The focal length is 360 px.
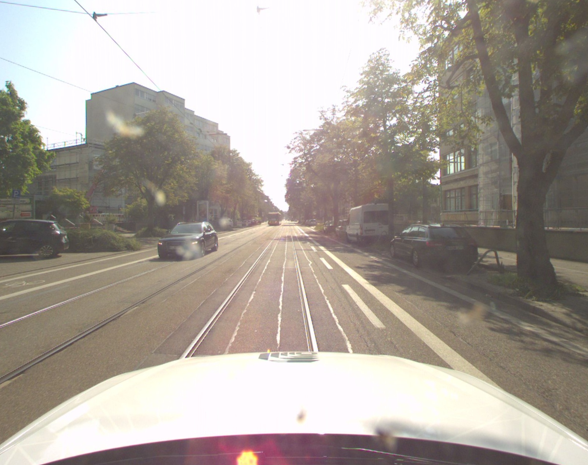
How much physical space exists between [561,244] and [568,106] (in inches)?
294

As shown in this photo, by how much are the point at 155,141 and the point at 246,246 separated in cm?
1803

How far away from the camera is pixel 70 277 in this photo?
9769 mm

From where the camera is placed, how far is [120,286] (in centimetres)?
823

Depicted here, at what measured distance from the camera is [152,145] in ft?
92.0

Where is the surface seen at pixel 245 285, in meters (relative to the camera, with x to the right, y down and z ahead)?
(-1.16, 1.20, 8.32)

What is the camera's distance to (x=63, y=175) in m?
49.6

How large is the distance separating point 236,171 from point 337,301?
2180 inches

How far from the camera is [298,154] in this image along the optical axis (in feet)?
131

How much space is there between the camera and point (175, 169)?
100 feet

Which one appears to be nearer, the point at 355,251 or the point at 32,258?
the point at 32,258

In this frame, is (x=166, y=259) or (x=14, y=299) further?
(x=166, y=259)

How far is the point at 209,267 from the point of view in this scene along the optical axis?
11.4 meters

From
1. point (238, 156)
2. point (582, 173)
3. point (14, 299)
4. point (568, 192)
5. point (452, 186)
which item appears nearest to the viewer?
point (14, 299)

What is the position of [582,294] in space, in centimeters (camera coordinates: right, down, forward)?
(545, 115, 703)

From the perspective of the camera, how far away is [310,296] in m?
6.99

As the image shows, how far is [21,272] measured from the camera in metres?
10.7

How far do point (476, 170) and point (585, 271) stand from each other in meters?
28.2

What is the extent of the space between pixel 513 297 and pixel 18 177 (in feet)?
103

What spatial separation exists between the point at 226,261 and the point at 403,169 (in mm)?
10521

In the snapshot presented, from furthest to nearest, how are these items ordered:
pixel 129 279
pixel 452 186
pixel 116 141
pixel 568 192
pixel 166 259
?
1. pixel 452 186
2. pixel 116 141
3. pixel 568 192
4. pixel 166 259
5. pixel 129 279

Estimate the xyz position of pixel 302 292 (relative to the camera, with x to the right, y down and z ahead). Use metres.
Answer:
(0.16, 1.24, 7.62)

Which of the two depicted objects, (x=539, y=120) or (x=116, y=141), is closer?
(x=539, y=120)
